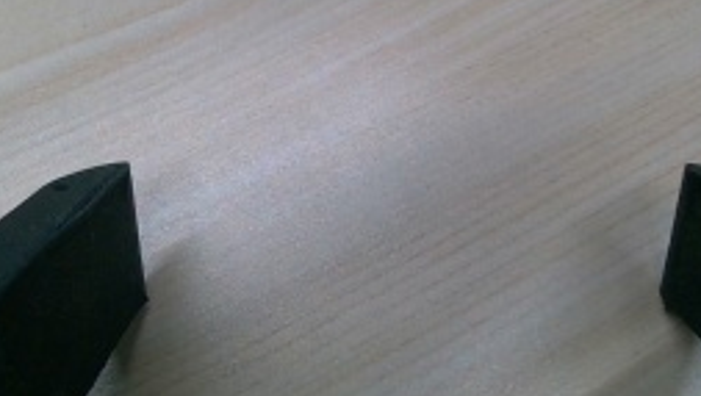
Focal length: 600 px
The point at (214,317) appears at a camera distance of 12.2 centimeters.
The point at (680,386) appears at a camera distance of 11.8 centimeters.
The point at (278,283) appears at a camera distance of 12.5 centimeters.
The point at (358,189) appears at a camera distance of 13.2 centimeters.
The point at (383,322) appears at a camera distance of 12.2 centimeters.
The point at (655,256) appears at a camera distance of 12.8 centimeters.
